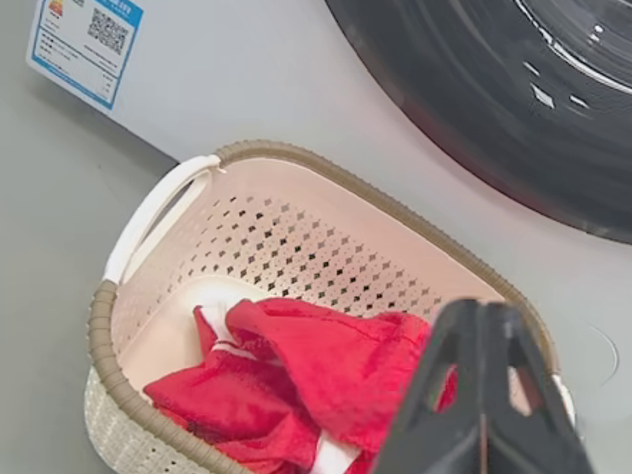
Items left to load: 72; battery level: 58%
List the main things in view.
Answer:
There is a basket, red and white fabric, a white appliance with a dark round door, a blue and white label, a grey floor and a dark gripper.
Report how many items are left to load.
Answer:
72 items
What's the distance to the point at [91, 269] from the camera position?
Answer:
0.527 m
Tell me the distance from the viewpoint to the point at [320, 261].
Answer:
0.526 m
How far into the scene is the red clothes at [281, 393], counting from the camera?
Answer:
0.421 m
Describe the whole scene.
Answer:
A light-coloured basket with a brown rim sits on a grey floor with red and white fabric inside it. Next to it is a white appliance with a large, dark round door and a blue and white label. Dark gripper fingers reach in at the bottom of the view.
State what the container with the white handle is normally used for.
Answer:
It is a basket normally used for holding and carrying laundry.
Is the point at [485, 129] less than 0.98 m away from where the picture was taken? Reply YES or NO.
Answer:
YES
